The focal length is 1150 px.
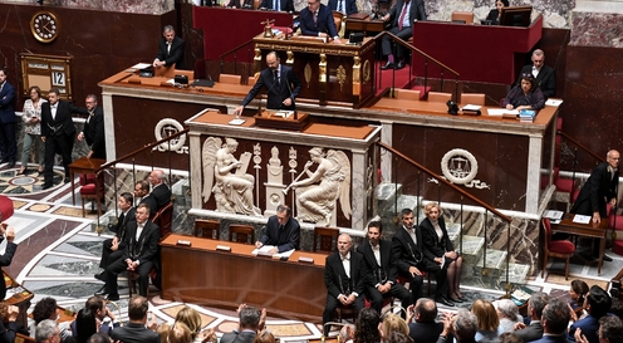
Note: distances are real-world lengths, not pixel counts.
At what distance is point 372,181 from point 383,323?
4.72 meters

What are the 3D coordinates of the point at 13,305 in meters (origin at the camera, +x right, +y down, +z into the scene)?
(-2.56, 1.15, 9.79)

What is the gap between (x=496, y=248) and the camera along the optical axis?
43.4 feet

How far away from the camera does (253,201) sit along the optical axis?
1292 cm

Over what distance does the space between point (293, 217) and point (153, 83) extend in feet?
11.0

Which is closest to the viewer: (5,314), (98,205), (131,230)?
(5,314)

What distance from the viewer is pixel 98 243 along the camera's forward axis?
13.9 meters

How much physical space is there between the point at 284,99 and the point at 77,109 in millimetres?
4038

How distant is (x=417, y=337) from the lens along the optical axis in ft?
27.9

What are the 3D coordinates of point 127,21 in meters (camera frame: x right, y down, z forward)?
(-2.65, -2.15, 16.53)

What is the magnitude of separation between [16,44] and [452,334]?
426 inches

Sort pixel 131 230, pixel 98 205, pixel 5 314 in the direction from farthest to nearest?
pixel 98 205, pixel 131 230, pixel 5 314

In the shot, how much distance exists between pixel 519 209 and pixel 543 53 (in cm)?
233

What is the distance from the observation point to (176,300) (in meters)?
12.4

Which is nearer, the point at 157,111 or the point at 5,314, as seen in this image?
the point at 5,314

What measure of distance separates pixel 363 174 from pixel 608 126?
373cm

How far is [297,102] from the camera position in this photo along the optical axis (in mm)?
13834

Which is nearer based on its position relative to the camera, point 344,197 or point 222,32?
point 344,197

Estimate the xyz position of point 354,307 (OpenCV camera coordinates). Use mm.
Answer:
(425, 1332, 11266)

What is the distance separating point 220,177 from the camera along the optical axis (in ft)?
42.5

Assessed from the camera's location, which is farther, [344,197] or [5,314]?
[344,197]

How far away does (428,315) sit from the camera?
8.53 m

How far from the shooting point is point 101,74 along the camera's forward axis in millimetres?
16838
